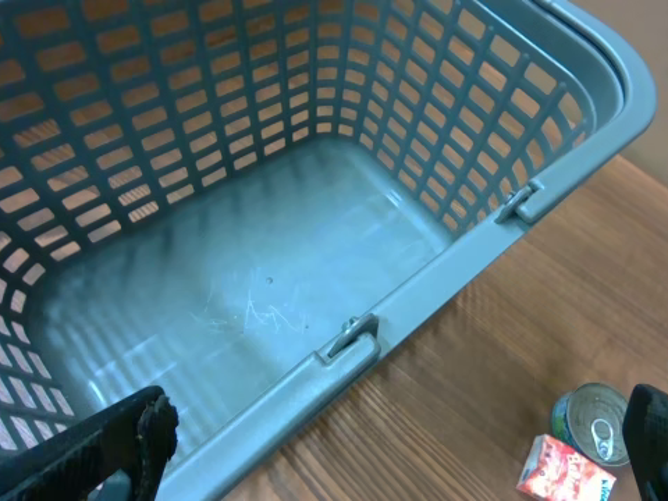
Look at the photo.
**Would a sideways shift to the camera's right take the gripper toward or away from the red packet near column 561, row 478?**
toward

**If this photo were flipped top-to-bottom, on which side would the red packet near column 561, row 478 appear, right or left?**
right

